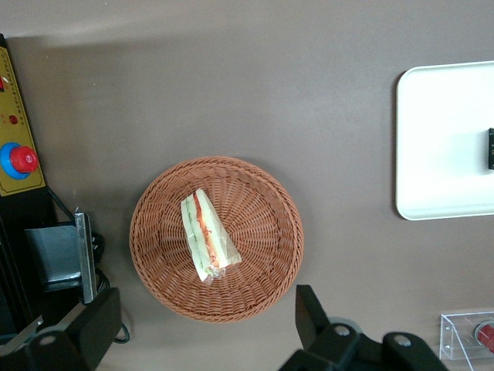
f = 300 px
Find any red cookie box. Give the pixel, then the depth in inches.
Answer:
can't see any red cookie box
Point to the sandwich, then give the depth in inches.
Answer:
x=209, y=236, 18.2 in
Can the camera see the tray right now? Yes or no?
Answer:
yes
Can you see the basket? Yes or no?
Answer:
yes
